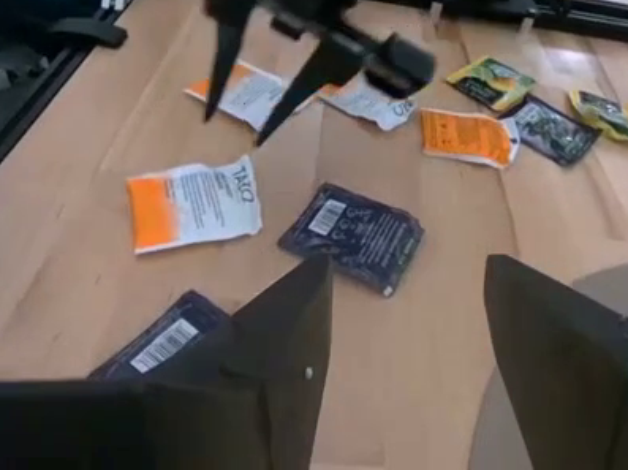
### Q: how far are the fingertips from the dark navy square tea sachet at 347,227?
Approximately 212 millimeters.

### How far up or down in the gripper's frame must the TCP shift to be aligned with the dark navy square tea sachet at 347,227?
Down 80 millimeters.

